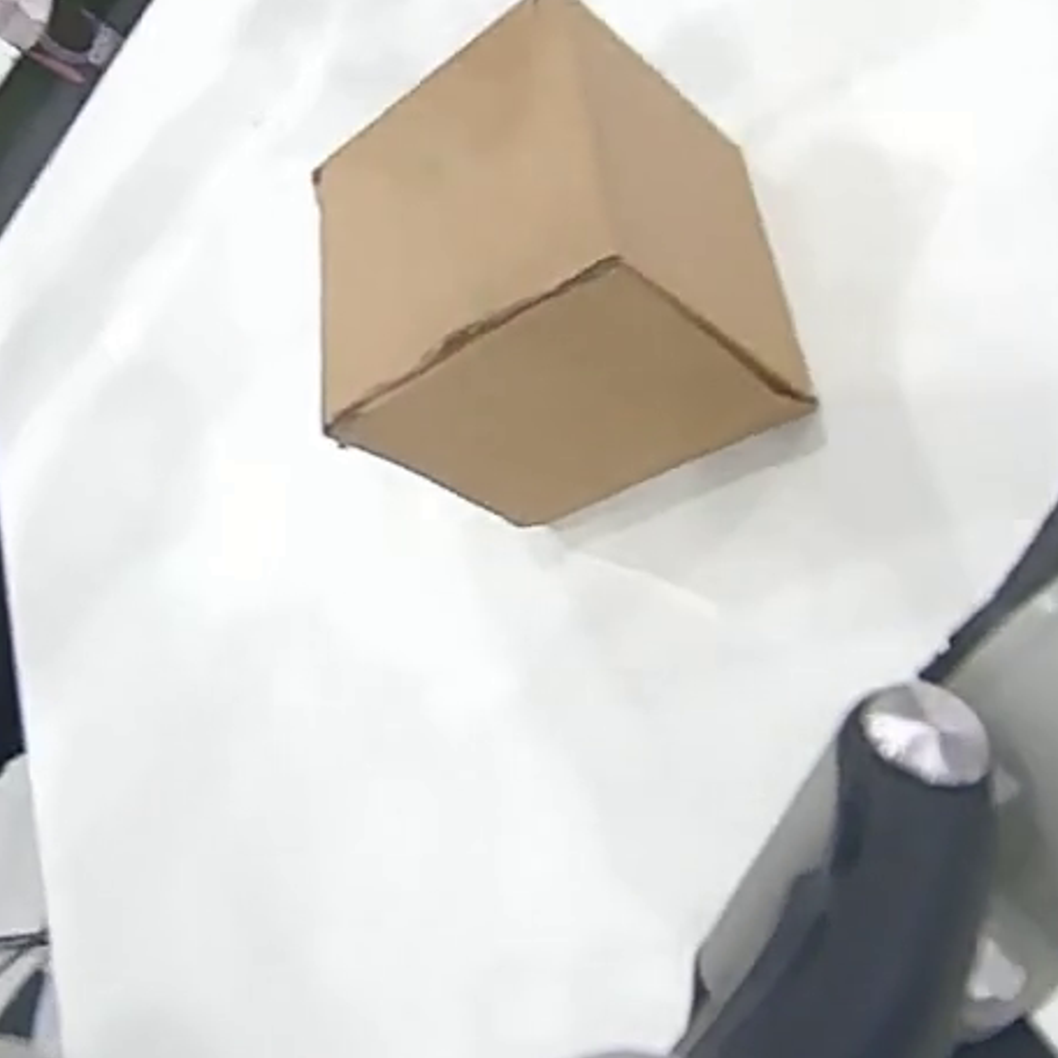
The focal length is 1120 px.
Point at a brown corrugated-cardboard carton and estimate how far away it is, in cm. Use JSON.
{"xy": [553, 295], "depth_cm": 21.8}
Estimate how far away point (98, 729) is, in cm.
43.9
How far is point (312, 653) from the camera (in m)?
0.358
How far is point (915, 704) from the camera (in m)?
0.078
